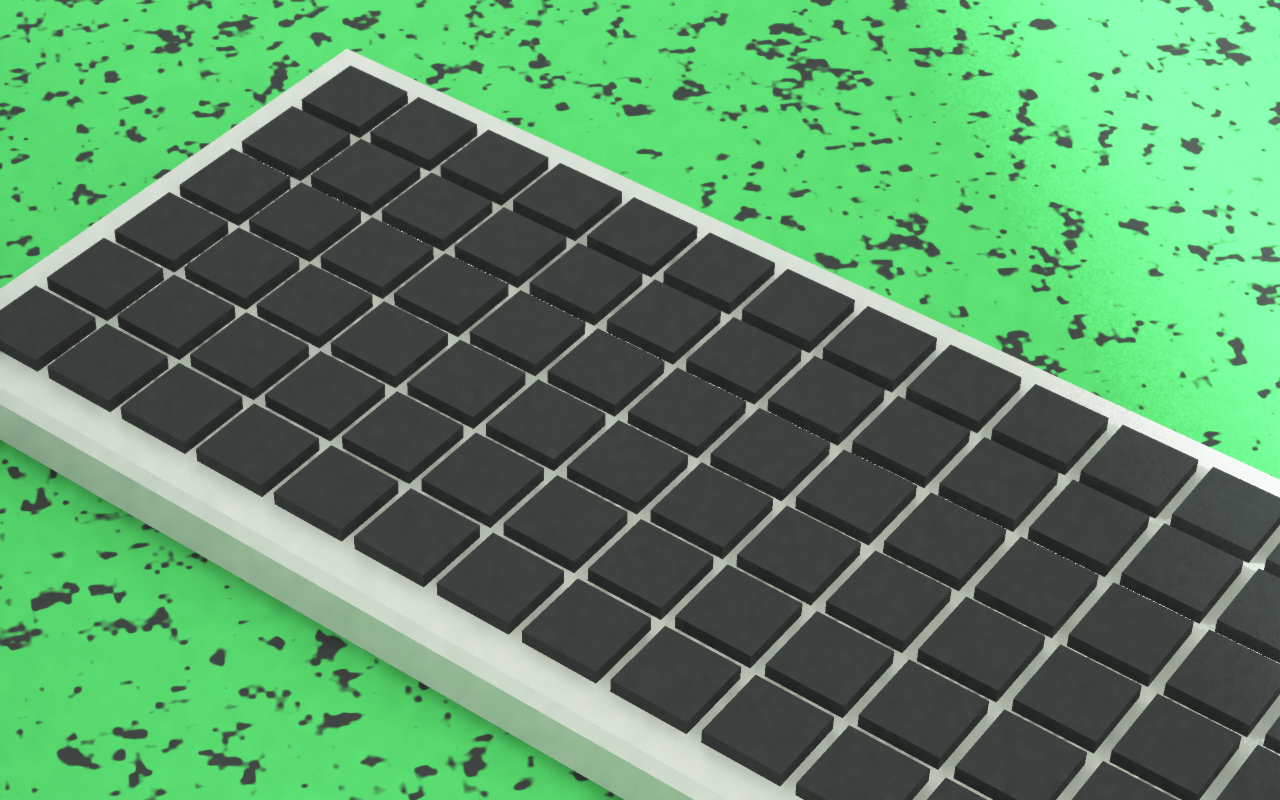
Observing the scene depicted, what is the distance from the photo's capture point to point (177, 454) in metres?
0.530

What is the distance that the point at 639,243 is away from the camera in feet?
1.889

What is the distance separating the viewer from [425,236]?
578 mm

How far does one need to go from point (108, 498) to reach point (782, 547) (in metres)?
0.128

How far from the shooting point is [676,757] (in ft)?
1.568

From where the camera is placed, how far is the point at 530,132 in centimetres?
63.1

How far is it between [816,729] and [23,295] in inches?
7.31

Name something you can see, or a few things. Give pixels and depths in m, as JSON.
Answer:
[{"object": "keyboard", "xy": [647, 474], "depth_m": 0.525}]

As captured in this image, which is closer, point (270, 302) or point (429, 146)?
point (270, 302)

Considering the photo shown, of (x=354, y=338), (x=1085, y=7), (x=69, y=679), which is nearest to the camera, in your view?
(x=69, y=679)

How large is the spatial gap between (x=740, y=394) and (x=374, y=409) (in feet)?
0.228

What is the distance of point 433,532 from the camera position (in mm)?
512

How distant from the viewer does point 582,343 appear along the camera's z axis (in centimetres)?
55.2

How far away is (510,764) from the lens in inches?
19.46

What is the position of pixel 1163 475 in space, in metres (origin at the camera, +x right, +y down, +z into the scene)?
(0.097, 0.014, 0.528)

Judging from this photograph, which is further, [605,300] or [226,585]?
[605,300]

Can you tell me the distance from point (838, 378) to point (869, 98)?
11.8cm

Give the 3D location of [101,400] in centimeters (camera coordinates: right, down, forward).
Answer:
(-10.1, 0.0, 53.8)
